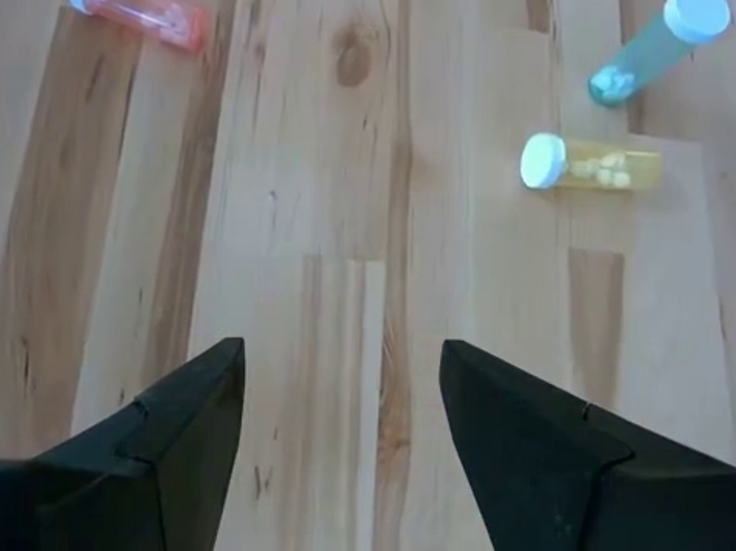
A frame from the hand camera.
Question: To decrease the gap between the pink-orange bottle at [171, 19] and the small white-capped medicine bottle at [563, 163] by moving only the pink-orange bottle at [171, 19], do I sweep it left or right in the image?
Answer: right

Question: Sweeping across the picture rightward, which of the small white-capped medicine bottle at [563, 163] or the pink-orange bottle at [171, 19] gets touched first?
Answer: the pink-orange bottle

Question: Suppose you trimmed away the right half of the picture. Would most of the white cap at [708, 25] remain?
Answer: no

